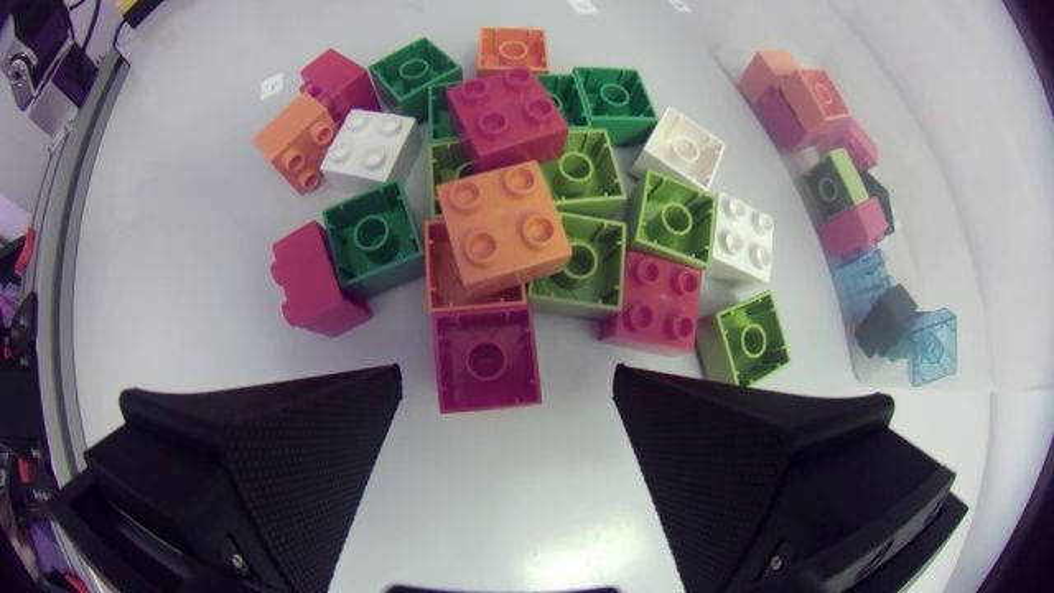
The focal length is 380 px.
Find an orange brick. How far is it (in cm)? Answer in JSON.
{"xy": [511, 244], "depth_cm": 10.1}
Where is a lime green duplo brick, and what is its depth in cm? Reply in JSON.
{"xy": [741, 346], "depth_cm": 11.9}
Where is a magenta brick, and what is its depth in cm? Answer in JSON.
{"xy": [652, 326], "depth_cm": 12.1}
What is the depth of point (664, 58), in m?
0.183
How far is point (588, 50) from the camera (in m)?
0.179
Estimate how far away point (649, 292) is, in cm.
12.5
